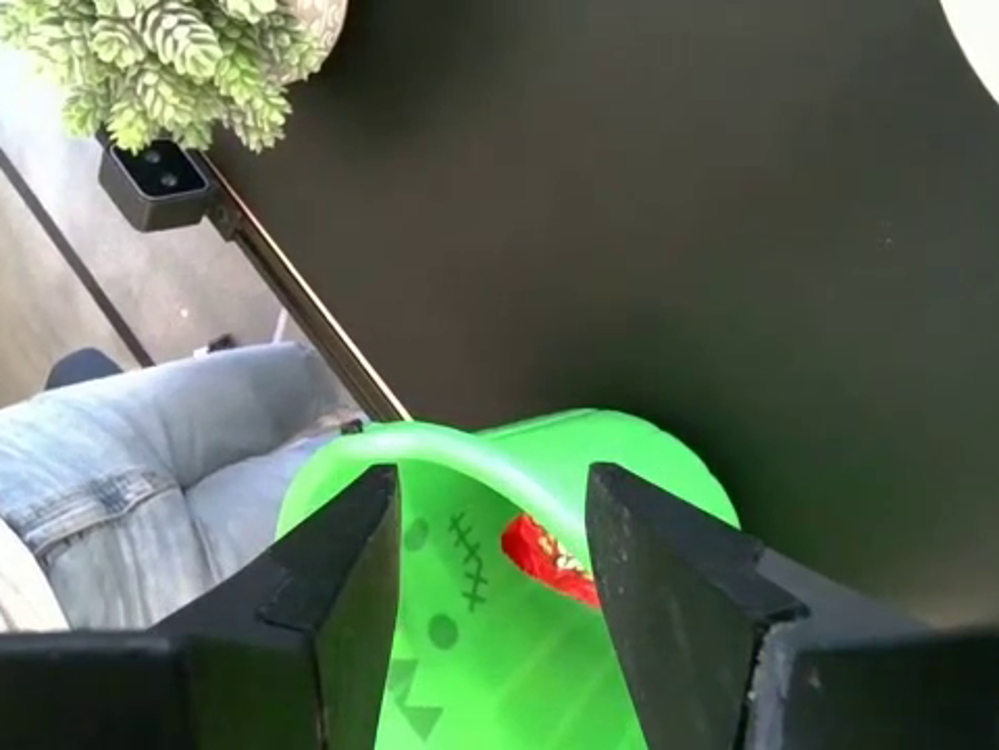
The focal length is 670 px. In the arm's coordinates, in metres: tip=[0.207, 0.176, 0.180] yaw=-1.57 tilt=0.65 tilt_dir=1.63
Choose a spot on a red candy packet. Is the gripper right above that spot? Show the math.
Red candy packet: at (521, 540)
Where the gripper would land: (776, 272)
Offset right in the image ≈ -0.063 m
Offset up in the image ≈ -0.108 m
Image right, in the arm's axes = (cos(yaw), sin(yaw)) = (cos(-1.57), sin(-1.57)) = (0.001, -1.000)
Image up, in the arm's axes = (-sin(yaw), cos(yaw)) = (1.000, 0.001)
Move = offset right × image right + offset up × image up = -0.063 × (0.001, -1.000) + (-0.108) × (1.000, 0.001) = (-0.108, 0.063) m
Goal = tip + move = (0.207, 0.176) + (-0.108, 0.063) = (0.099, 0.239) m
Length of the move = √((-0.108)² + 0.063²) = 0.125 m
Lined up (within 0.02 m)? 0.125 ≥ 0.02, so no
